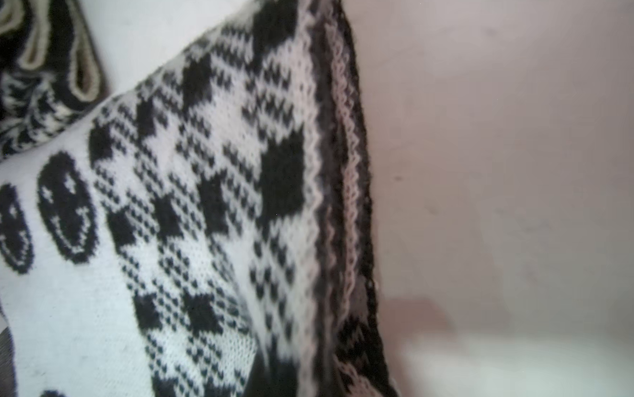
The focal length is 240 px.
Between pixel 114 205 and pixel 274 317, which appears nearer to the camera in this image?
pixel 274 317

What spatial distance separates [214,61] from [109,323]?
5.45 inches

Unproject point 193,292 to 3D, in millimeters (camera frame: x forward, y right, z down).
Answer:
(101, -54, 38)

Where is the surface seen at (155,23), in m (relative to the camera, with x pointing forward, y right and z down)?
(0.153, -0.111, -0.111)

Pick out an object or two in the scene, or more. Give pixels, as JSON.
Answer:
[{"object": "houndstooth scarf", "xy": [13, 72]}]

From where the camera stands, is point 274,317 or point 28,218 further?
point 28,218

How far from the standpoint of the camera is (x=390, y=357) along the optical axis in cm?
12.9

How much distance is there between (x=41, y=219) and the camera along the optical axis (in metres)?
0.14

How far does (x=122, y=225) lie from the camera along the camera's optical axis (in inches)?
4.21

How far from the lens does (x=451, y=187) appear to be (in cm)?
11.0

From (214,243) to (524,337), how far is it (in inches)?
5.24

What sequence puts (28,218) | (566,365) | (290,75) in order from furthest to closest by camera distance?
(28,218), (566,365), (290,75)

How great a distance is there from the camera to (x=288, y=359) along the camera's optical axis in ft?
0.21

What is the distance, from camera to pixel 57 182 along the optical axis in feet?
0.41

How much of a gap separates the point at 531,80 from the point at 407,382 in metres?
0.14

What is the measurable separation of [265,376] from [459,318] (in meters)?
0.10

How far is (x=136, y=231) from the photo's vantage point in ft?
0.34

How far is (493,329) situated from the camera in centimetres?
11.2
